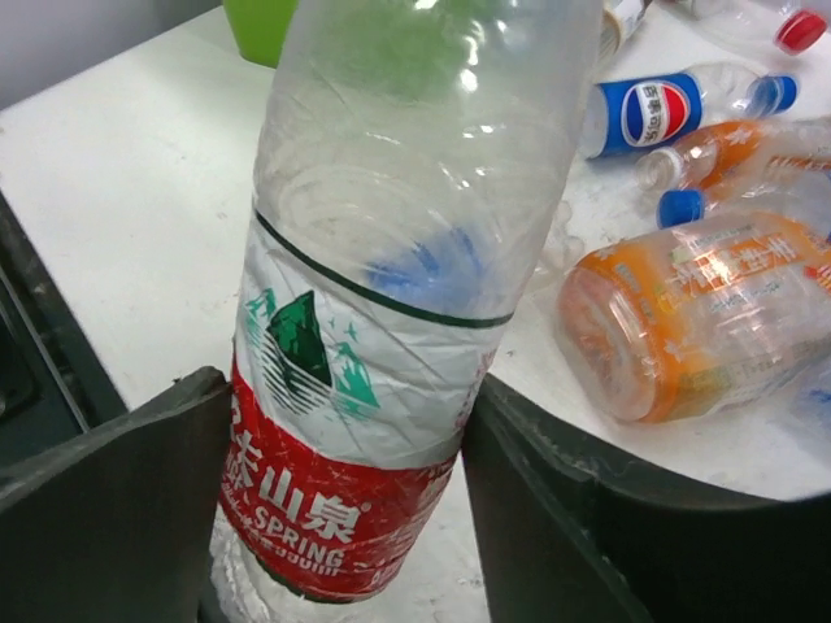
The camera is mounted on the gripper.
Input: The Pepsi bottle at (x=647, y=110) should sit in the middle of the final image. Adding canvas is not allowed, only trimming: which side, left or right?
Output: left
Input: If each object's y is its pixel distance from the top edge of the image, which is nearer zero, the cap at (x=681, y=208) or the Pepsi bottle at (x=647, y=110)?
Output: the Pepsi bottle
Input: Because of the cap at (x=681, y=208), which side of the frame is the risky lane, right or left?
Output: right
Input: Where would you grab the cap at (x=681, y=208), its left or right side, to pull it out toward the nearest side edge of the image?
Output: right
